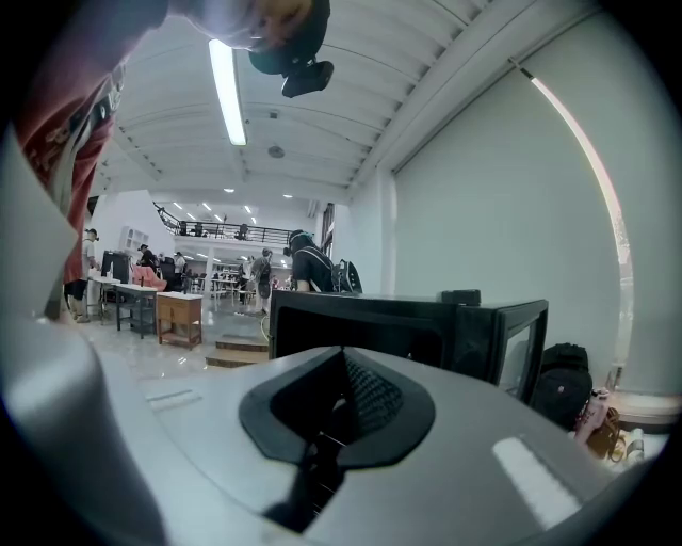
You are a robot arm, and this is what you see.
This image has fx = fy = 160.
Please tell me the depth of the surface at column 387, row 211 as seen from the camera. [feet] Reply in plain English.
Approximately 5.9 feet.
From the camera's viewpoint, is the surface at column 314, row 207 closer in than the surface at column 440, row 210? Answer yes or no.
No.
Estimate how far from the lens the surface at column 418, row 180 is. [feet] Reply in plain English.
It's roughly 4.8 feet from the lens.
